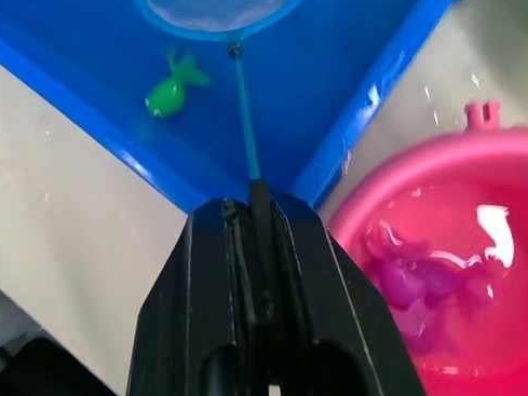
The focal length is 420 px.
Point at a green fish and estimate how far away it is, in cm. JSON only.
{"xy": [165, 99], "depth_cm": 21.3}
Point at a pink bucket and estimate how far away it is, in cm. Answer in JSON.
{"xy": [482, 192], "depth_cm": 18.2}
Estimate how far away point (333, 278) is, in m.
0.064
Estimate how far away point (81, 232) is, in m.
0.249
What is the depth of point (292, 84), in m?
0.204
